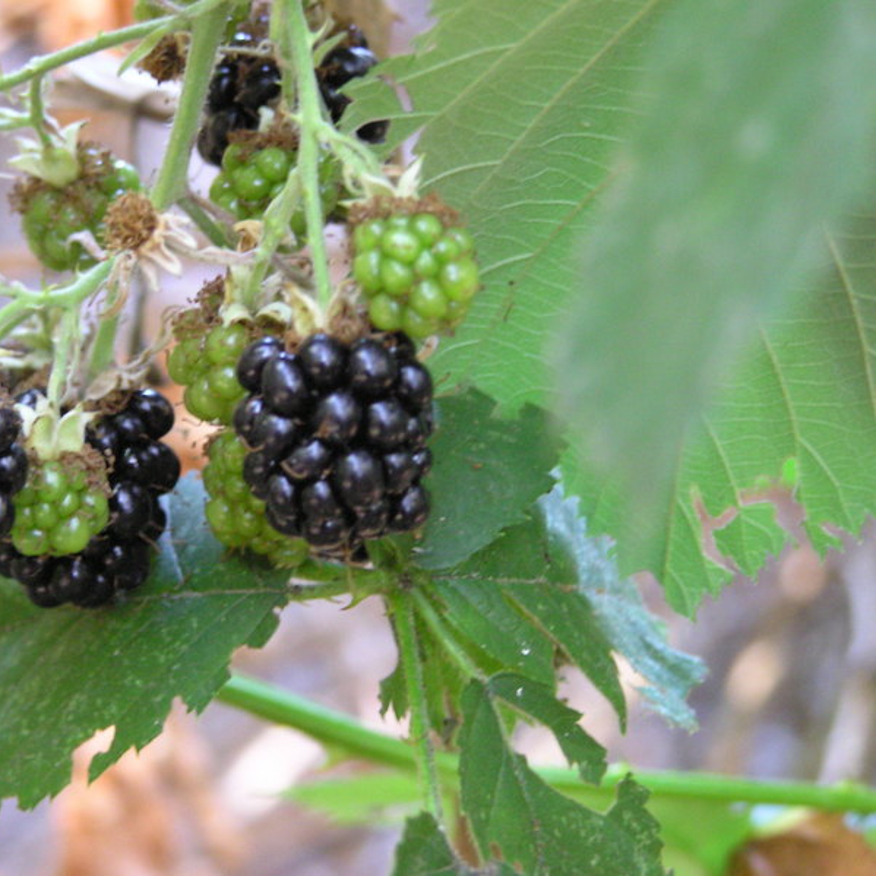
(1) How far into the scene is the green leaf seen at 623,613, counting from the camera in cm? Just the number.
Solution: 22.3
